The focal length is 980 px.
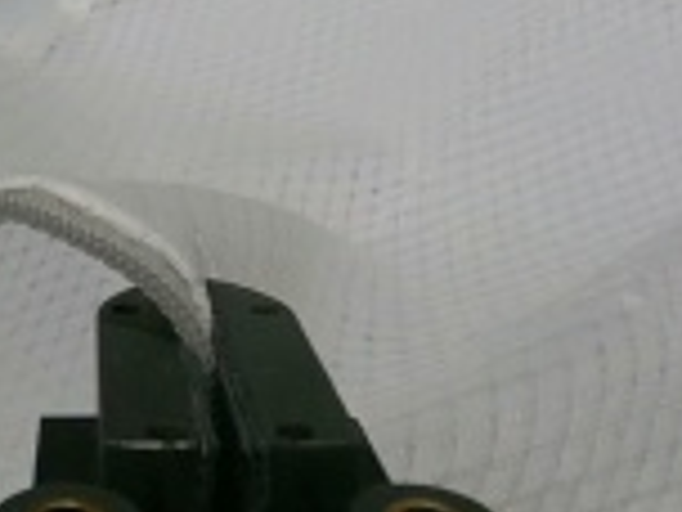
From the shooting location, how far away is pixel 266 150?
0.892 ft

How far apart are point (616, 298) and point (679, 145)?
2.42 inches

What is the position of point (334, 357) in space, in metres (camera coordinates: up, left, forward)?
(-0.023, 0.002, 0.224)

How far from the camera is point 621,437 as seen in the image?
218mm

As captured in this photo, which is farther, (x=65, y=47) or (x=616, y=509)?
(x=65, y=47)

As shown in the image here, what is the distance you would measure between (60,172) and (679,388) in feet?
0.515

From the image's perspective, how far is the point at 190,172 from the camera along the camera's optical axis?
0.863 ft

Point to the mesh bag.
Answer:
(607,186)

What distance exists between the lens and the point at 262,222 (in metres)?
0.251

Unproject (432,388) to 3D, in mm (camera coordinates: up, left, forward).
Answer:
(-29, -19, 221)

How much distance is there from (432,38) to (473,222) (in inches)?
3.13

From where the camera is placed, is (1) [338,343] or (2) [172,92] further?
(2) [172,92]

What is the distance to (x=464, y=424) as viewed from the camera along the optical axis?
0.215 m

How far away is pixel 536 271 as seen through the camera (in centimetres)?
25.0

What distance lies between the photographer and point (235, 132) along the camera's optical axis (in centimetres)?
27.6

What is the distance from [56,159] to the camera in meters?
0.261

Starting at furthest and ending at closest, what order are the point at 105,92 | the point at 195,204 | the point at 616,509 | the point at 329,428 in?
1. the point at 105,92
2. the point at 195,204
3. the point at 616,509
4. the point at 329,428

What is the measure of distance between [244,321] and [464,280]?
0.148 meters
